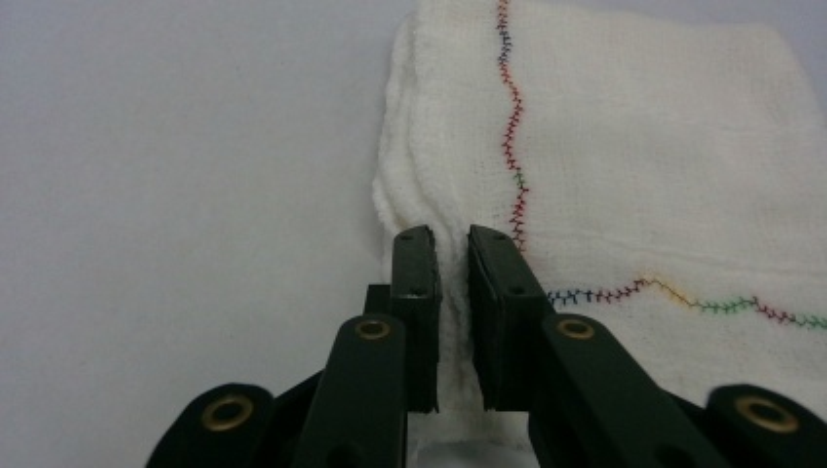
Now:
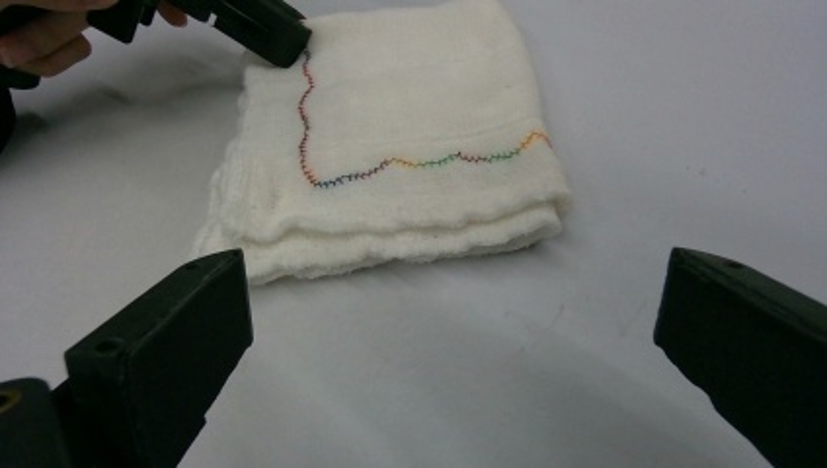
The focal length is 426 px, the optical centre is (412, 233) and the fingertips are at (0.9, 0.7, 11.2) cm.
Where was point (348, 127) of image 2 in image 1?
[585, 206]
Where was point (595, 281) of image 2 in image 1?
out of view
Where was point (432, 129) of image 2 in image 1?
[711, 245]
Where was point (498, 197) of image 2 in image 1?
[822, 396]
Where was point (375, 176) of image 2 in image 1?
[627, 303]
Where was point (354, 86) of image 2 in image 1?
[586, 132]
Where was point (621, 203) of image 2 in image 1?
out of view
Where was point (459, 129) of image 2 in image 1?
[752, 257]
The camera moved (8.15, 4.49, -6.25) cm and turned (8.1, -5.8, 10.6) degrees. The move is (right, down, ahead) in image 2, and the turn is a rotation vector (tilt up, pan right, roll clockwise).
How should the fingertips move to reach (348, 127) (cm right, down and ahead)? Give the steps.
Same point in image 1: (585, 206)
Lens distortion: small
Without the rotation = (585, 206) rotated by (-8.1, 5.8, -10.6) degrees = (634, 229)
Parallax in x = 634 - 348 = 286 px
Pixels from centre = 634 - 412 = 222 px
Depth = (focal length * move right - pixels from centre * move ahead) / parallax = (426 * 8.15 - 222 * (-6.25)) / 286 = (3471.9 - (-1387.5)) / 286 = 4859.4 / 286 = 17.0 cm
Right of the camera = (x - centre x) * depth / focal length = (348 - 412) * 17.0 / 426 = -2.6 cm
Down from the camera = (y - centre y) * depth / focal length = (127 - 233) * 17.0 / 426 = -4.2 cm
From the fingertips = (right, down, depth) - fingertips = (-2.6, -4.2, 17.0) - (0.9, 0.7, 11.2) = (-3.5, -4.9, 5.8) cm
Between the fingers? no
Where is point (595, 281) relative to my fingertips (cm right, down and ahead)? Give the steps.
Same point in image 1: out of view, so can't triangulate
Estimated depth: about 13.9 cm
Right of the camera = (x - centre x) * depth / focal length = (595 - 412) * 13.9 / 426 = 6.0 cm
Down from the camera = (y - centre y) * depth / focal length = (281 - 233) * 13.9 / 426 = 1.6 cm
From the fingertips = (right, down, depth) - fingertips = (6.0, 1.6, 13.9) - (0.9, 0.7, 11.2) = (5.1, 0.9, 2.7) cm
Between the fingers? no
